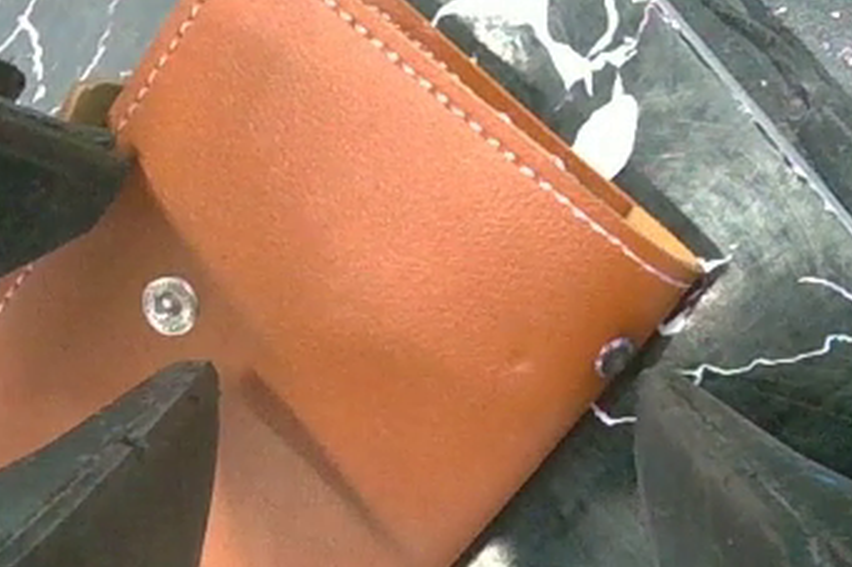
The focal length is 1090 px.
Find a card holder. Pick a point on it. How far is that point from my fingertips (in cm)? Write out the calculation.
Where the fingertips would meet: pixel (422, 391), depth ≈ 14.9 cm
Card holder: pixel (361, 241), depth ≈ 15.0 cm
Ahead = object depth - fingertip depth = 15.0 - 14.9 = 0.1 cm
Right of the fingertips ≈ -0.9 cm
Down from the fingertips ≈ -2.1 cm
Straight-line distance = sqrt(ahead^2 + right^2 + down^2) = sqrt(0.1^2 + (-0.9)^2 + (-2.1)^2) = 2.3 cm
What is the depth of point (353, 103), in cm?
14.9
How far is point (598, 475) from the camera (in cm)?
15.7
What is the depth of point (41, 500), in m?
0.10
